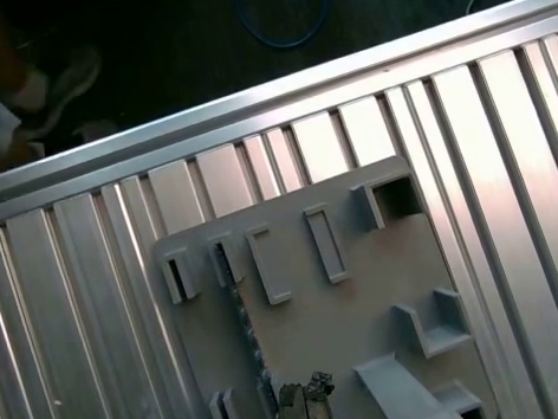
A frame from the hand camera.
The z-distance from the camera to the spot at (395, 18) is 1197 millimetres.
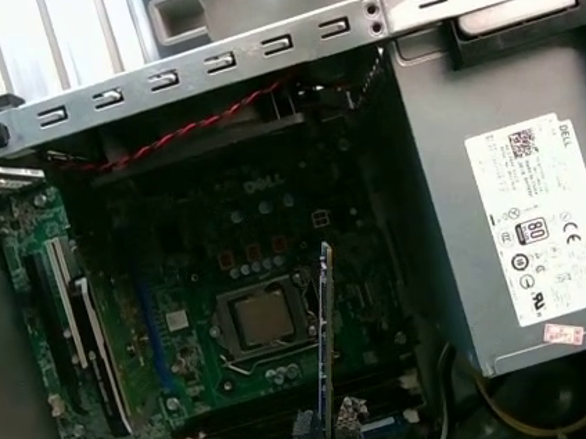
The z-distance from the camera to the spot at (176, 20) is 350 millimetres.
